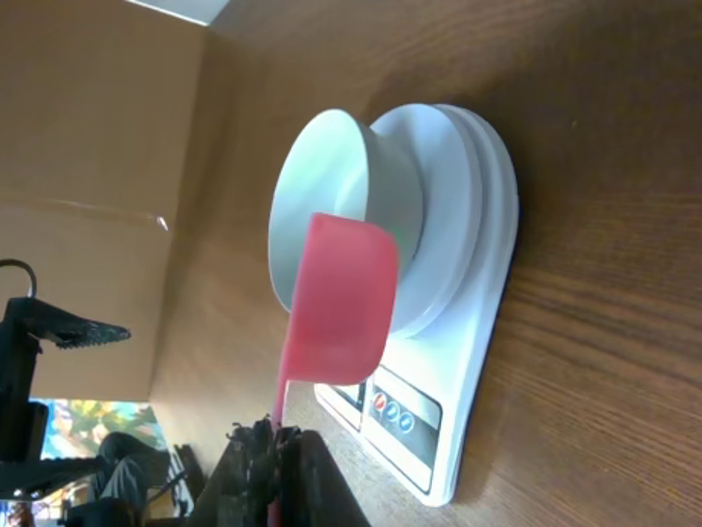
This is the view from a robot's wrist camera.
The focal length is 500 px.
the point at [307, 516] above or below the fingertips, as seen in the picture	Below
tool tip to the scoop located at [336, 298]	37 mm
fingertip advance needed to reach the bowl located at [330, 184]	262 mm
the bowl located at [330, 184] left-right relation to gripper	Right
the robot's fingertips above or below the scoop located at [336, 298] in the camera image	Below
